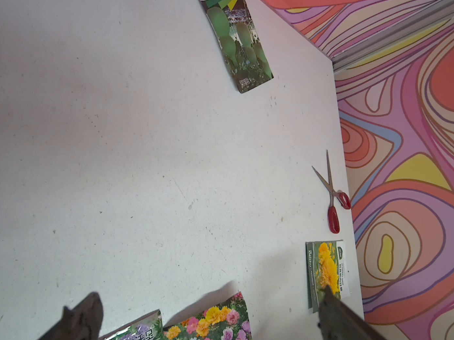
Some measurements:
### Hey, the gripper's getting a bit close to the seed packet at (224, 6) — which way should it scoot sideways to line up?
right

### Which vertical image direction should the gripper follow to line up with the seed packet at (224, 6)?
up

